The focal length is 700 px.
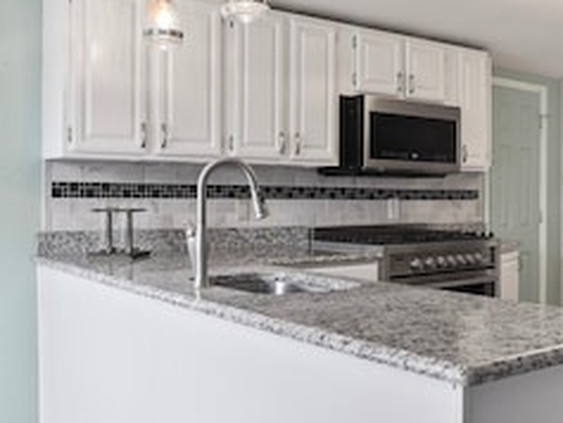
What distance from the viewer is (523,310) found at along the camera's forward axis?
1569 mm

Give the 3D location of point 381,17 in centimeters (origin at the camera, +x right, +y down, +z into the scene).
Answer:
(59, -113, 398)

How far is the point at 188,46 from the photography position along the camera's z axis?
3288mm

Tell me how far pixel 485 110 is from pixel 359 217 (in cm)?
115

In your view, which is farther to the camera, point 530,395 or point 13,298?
point 13,298

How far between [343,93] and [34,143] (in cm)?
163

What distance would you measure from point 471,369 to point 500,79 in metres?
4.32

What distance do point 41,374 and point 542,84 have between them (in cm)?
411

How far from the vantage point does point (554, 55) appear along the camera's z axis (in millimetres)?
4870

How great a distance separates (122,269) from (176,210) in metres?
1.09

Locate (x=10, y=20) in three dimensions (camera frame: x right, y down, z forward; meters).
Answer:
(-1.19, -0.85, 3.14)

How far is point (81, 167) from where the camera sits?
3324 millimetres

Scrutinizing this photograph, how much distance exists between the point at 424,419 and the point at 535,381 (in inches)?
8.2

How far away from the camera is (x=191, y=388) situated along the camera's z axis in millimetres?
1879

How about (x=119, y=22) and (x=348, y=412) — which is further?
(x=119, y=22)

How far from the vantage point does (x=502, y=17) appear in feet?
13.5

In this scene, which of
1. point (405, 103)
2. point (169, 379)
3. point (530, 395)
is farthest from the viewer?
point (405, 103)

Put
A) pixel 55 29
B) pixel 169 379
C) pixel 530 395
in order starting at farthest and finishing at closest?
1. pixel 55 29
2. pixel 169 379
3. pixel 530 395

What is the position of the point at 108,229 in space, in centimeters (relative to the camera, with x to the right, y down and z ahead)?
(-76, 7, 318)

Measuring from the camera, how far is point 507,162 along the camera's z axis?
507 cm

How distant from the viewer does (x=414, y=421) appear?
1194 millimetres

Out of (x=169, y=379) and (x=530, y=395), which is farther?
(x=169, y=379)

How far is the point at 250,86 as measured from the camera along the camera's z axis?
3.50 metres
